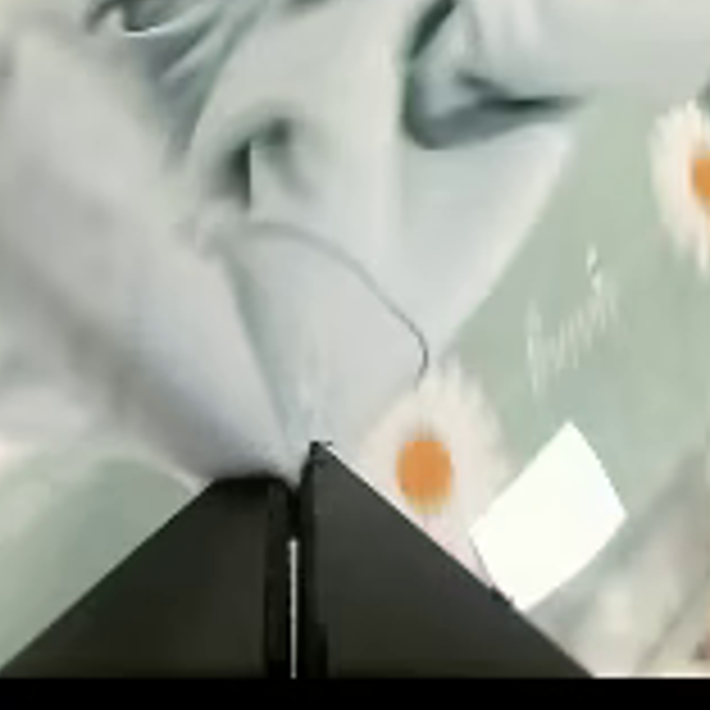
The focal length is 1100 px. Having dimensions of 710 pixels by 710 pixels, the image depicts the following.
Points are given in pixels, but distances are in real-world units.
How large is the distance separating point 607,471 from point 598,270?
0.12 m

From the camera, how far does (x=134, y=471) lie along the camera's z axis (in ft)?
1.61

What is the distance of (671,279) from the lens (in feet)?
2.36

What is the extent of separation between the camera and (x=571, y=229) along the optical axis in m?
0.66

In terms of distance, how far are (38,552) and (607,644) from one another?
1.144 ft

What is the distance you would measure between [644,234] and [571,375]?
11.7 centimetres

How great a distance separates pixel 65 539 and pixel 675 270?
0.44 m

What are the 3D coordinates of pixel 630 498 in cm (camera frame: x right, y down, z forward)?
(16.7, 8.7, 67.7)

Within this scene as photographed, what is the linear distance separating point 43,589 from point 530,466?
11.35 inches

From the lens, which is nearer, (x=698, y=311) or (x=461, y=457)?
(x=461, y=457)

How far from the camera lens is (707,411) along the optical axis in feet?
2.39

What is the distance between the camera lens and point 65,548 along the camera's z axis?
47.0 cm

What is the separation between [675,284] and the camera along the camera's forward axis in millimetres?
722

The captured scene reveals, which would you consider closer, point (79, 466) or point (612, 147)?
point (79, 466)

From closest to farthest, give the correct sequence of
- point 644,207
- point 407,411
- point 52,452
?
point 52,452, point 407,411, point 644,207

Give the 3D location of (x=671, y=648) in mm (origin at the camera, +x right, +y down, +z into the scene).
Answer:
(191, 178, 679)

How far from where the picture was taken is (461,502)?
59.9 cm

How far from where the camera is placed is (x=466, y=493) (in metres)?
0.60

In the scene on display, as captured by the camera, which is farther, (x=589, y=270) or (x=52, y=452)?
(x=589, y=270)

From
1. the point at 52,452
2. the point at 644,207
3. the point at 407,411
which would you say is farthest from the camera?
the point at 644,207

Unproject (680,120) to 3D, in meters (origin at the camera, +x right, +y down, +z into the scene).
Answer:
(0.217, -0.157, 0.735)

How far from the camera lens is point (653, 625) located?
0.68m

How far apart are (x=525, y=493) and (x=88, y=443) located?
0.865 ft
